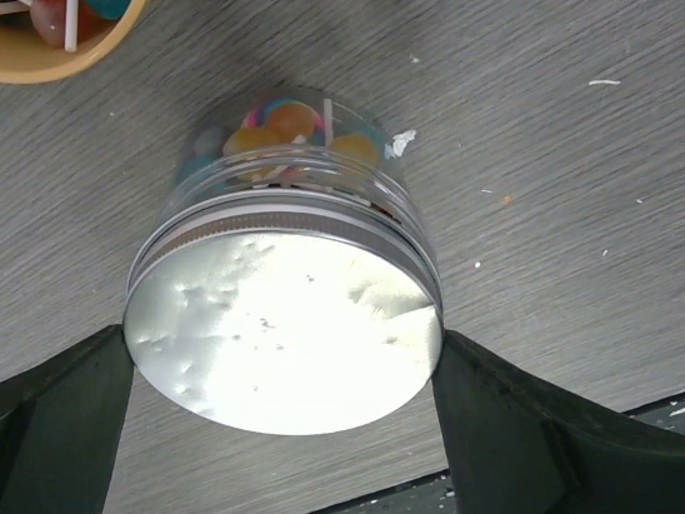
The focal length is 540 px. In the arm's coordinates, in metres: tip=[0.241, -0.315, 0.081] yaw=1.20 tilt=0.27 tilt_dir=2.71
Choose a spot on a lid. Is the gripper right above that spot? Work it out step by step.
Lid: at (283, 322)
Where the gripper would land: (279, 337)
Gap right in the picture ≈ 0.001 m
Gap up in the picture ≈ 0.014 m
Picture right, in the arm's axes = (cos(yaw), sin(yaw)) = (cos(1.20), sin(1.20)) = (0.362, 0.932)
Picture up, in the arm's axes = (-sin(yaw), cos(yaw)) = (-0.932, 0.362)
Move = gap right × picture right + gap up × picture up = 0.001 × (0.362, 0.932) + 0.014 × (-0.932, 0.362) = (-0.013, 0.006) m
Target = tip + move = (0.241, -0.315) + (-0.013, 0.006) = (0.228, -0.309) m
Length of the move = √((-0.013)² + 0.006²) = 0.014 m
Lined up (within 0.02 m)? 0.014 < 0.02, so yes
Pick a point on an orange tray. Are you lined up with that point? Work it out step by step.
Orange tray: at (10, 56)
Where the gripper would land: (279, 337)
Gap right in the picture ≈ -0.065 m
Gap up in the picture ≈ 0.068 m
Picture right, in the arm's axes = (cos(yaw), sin(yaw)) = (cos(1.20), sin(1.20)) = (0.362, 0.932)
Picture up, in the arm's axes = (-sin(yaw), cos(yaw)) = (-0.932, 0.362)
Move = gap right × picture right + gap up × picture up = -0.065 × (0.362, 0.932) + 0.068 × (-0.932, 0.362) = (-0.087, -0.036) m
Target = tip + move = (0.241, -0.315) + (-0.087, -0.036) = (0.154, -0.351) m
Length of the move = √((-0.087)² + (-0.036)²) = 0.094 m
Lined up (within 0.02 m)? 0.094 ≥ 0.02, so no
